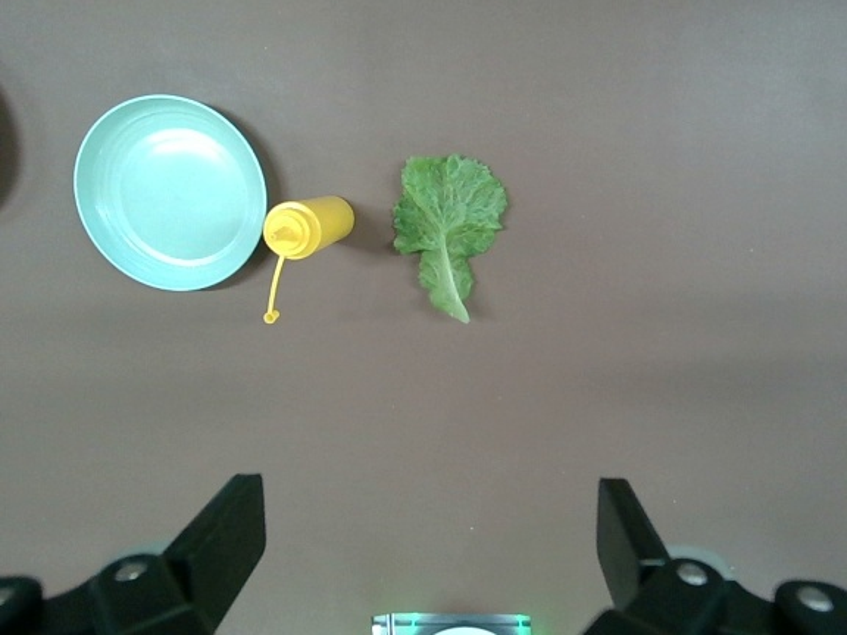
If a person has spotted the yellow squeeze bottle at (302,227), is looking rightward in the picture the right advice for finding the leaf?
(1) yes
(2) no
(1) yes
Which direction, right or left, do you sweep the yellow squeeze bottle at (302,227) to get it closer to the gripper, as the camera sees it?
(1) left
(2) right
(2) right
